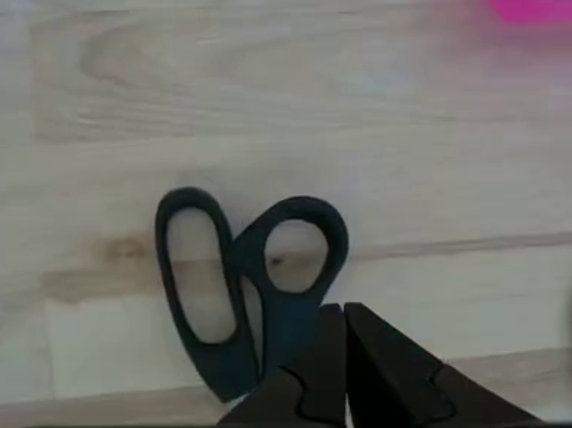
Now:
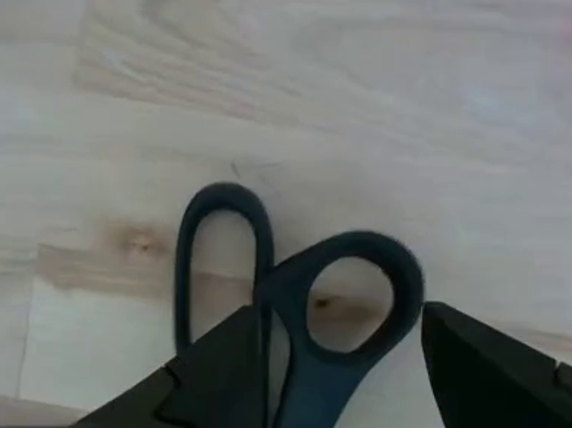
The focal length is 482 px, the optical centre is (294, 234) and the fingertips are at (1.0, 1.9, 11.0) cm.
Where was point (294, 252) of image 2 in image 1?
[245, 227]
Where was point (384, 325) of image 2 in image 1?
[326, 263]
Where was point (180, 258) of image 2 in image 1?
[160, 255]
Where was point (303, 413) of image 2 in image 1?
[282, 339]
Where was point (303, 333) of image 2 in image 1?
[268, 285]
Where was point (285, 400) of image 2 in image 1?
[269, 337]
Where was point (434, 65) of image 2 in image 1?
[318, 65]
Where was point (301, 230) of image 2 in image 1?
[247, 208]
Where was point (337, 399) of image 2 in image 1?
[305, 323]
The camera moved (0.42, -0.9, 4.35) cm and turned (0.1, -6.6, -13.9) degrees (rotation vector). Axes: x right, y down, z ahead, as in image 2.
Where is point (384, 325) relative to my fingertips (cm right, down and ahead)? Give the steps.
Same point in image 1: (326, 263)
Lens distortion: small
Corrected for the turn = (326, 263) rotated by (-0.1, 6.6, 13.9) degrees = (374, 278)
Shift in y = 278 - 325 = -47 px
Pixels from centre = 278 - 234 = 44 px
Depth = (focal length · move down - pixels from centre · move ahead) / shift = (482 · (-0.9) - 44 · 4.35) / (-47) = (-433.8 - 191.4) / (-47) = -625.2 / (-47) = 13.3 cm
Right of the camera = (x - centre x) · depth / focal length = (384 - 294) · 13.3 / 482 = 2.5 cm
Down from the camera = (y - centre y) · depth / focal length = (325 - 234) · 13.3 / 482 = 2.5 cm
Offset = (right, down, depth) - fingertips = (2.5, 2.5, 13.3) - (1.0, 1.9, 11.0) = (1.5, 0.6, 2.3) cm
Is that point where the fingertips would close? no
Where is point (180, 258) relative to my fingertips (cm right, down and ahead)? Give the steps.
Same point in image 1: (160, 255)
Lens distortion: small
Corrected for the turn = (160, 255) rotated by (-0.1, 6.6, 13.9) degrees = (217, 230)
Shift in x = 217 - 180 = 37 px
Pixels from centre = 217 - 294 = -77 px
Depth = (focal length · move right - pixels from centre · move ahead) / shift = (482 · 0.42 - (-77) · 4.35) / 37 = (202.44 - (-334.95)) / 37 = 537.39 / 37 = 14.5 cm
Right of the camera = (x - centre x) · depth / focal length = (180 - 294) · 14.5 / 482 = -3.4 cm
Down from the camera = (y - centre y) · depth / focal length = (258 - 234) · 14.5 / 482 = 0.7 cm
Offset = (right, down, depth) - fingertips = (-3.4, 0.7, 14.5) - (1.0, 1.9, 11.0) = (-4.4, -1.2, 3.5) cm
Is that point where the fingertips would close? no
